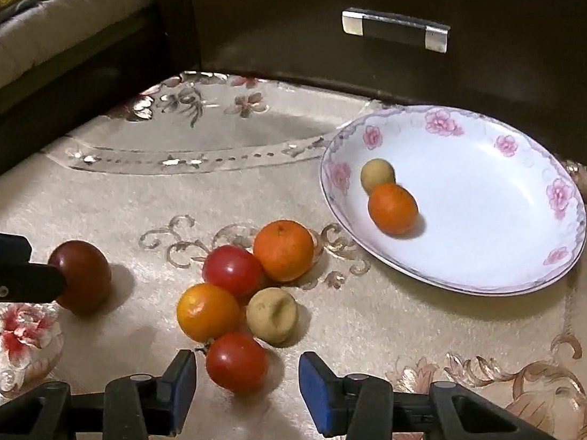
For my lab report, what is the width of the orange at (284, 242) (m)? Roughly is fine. 0.03 m
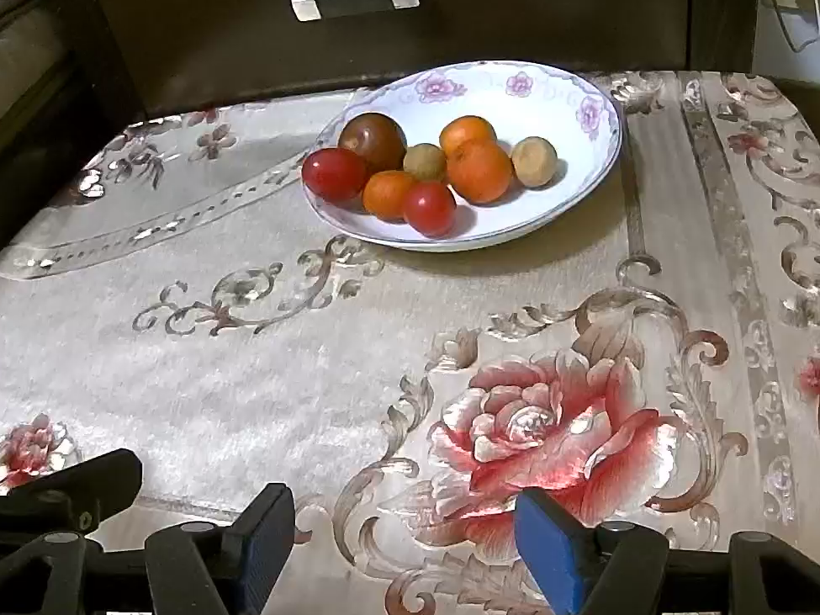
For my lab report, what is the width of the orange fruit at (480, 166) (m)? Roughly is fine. 0.03 m
